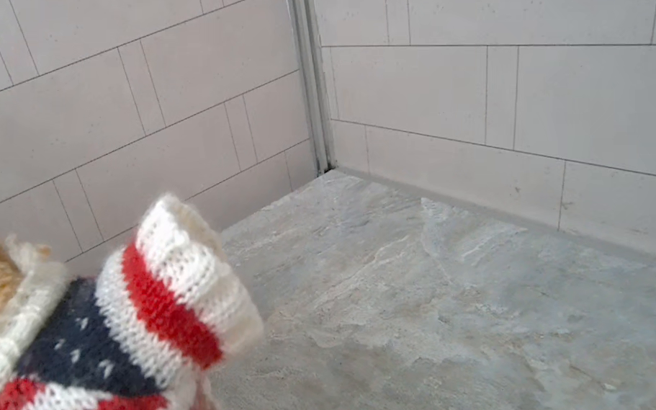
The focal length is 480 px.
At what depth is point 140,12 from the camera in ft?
2.257

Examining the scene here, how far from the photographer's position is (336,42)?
0.848 m

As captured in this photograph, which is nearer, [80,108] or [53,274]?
[53,274]

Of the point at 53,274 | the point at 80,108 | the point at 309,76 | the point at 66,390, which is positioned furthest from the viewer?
the point at 309,76

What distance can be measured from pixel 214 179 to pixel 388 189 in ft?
0.941

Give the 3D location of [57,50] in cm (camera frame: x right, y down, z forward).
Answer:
(-37.9, -20.5, 61.8)

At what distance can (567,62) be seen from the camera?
620 mm

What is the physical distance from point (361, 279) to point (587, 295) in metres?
0.218

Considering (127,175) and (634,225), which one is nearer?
(634,225)

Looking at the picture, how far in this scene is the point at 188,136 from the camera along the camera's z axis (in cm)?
77.9

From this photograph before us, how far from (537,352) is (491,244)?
172mm

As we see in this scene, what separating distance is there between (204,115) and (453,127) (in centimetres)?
37.4

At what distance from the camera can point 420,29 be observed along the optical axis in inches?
28.66

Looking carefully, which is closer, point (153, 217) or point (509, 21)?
point (153, 217)

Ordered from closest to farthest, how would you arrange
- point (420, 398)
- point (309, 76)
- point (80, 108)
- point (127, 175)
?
point (420, 398) → point (80, 108) → point (127, 175) → point (309, 76)

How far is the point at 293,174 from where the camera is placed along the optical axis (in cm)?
93.9

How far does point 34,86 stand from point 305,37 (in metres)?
0.457

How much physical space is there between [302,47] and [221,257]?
80.5cm

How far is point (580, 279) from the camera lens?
0.585m

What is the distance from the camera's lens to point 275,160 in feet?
2.965

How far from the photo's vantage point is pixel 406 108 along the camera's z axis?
79.7cm

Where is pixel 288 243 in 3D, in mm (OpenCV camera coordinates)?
(-64, 55, 715)

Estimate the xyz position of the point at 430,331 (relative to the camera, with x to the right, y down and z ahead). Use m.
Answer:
(0.097, 0.124, 0.539)
